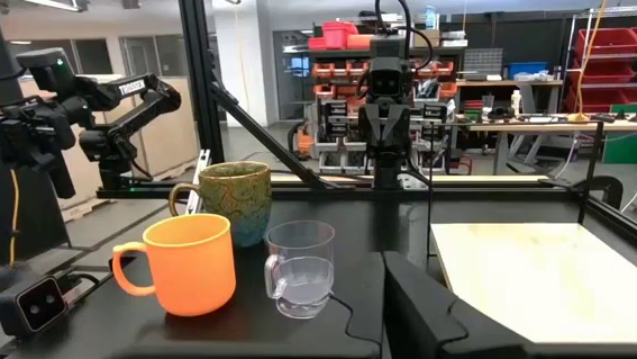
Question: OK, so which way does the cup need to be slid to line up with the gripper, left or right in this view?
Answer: Right

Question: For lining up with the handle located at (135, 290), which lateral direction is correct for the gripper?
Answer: Left

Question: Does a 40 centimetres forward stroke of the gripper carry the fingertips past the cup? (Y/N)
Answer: Y

